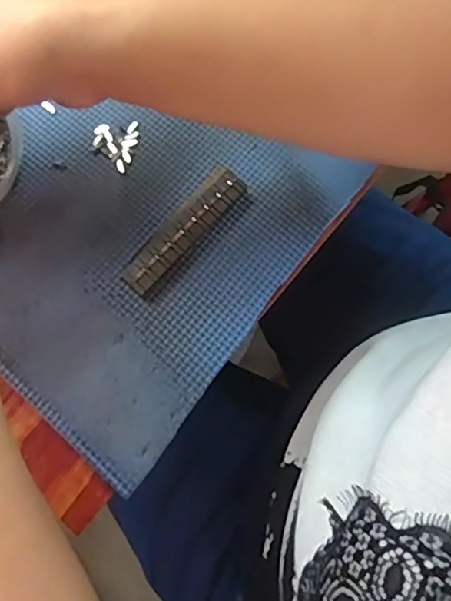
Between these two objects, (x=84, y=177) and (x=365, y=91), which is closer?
(x=365, y=91)

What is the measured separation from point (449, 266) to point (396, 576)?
354 mm

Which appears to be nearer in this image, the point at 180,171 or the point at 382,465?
the point at 382,465

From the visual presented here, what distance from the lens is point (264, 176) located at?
14.53 inches

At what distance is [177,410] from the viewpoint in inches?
13.23

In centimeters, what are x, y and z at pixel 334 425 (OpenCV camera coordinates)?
(6.7, 7.6, 36.2)

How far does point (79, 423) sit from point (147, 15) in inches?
9.00

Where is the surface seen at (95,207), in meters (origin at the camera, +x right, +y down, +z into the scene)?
(-0.086, -0.061, 0.357)

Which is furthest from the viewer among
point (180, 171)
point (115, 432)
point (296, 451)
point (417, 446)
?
point (296, 451)

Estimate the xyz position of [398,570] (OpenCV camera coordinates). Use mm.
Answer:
(60, 94, 214)

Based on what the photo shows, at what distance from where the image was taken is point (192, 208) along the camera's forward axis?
34.9 centimetres

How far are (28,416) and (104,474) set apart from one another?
2.27 inches

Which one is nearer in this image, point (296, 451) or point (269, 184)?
point (269, 184)

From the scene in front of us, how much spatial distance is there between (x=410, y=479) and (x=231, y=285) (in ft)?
0.51

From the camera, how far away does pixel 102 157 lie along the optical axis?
36.4cm

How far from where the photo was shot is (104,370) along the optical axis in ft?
1.11

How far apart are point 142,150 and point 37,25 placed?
15.1cm

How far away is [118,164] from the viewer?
1.190ft

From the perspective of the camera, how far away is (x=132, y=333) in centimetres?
34.2

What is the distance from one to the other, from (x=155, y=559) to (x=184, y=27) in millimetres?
461

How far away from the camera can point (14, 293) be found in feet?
1.13

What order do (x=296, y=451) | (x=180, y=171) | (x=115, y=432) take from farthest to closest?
(x=296, y=451) → (x=180, y=171) → (x=115, y=432)

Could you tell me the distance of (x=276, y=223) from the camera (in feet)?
1.20
